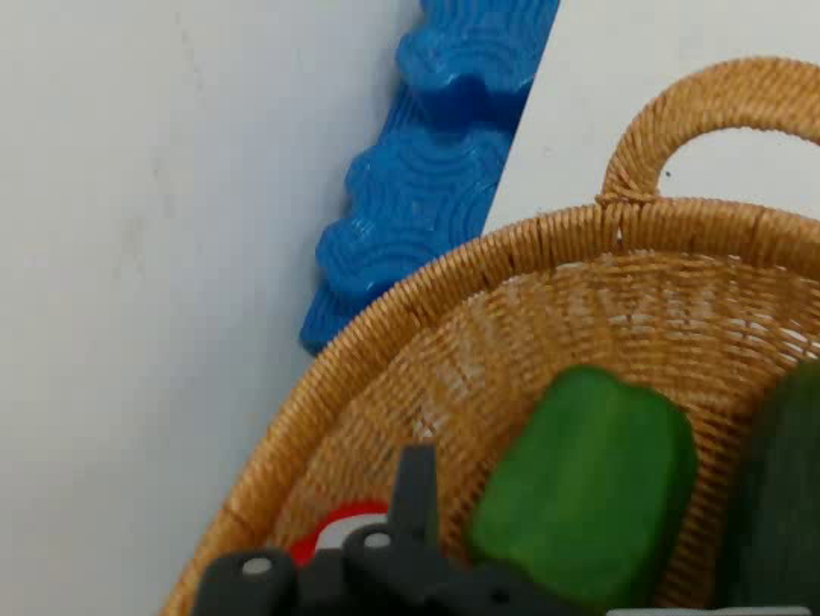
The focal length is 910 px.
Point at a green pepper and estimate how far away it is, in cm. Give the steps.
Location: (588, 487)
Opposite edges: (510, 448), (678, 526)
Span in the image = √((678 - 510)² + (526 - 448)²) = 185 px
Actual span ≈ 5.7 cm
Distance = focal length × actual span / span in the image = 910 × 5.7 / 185 = 28.0 cm
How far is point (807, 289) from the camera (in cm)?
30.1
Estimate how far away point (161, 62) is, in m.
0.424
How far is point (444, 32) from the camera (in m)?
0.563
